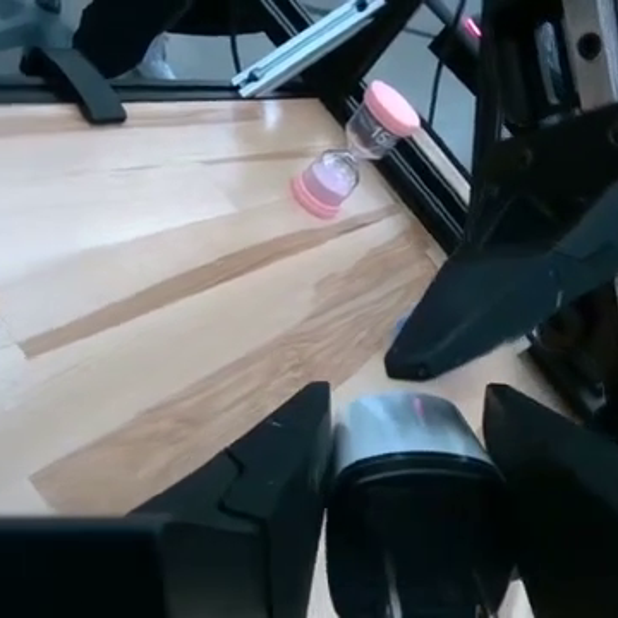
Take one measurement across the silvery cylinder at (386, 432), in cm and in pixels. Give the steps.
True size ≈ 2.3 cm
Opposite edges: (334, 438), (468, 425)
Size in pixels = √((468 − 334)² + (438 − 425)²) = 135 px
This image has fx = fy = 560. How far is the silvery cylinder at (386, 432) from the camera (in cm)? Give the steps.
Distance = focal length × true size ÷ size in pixels = 560 × 2.3 ÷ 135 = 9.5 cm
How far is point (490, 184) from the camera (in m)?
0.147
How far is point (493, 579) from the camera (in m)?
0.082
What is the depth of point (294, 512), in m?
0.073
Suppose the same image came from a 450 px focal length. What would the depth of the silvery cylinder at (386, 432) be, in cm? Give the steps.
Distance = focal length × true size ÷ size in pixels = 450 × 2.3 ÷ 135 = 7.7 cm
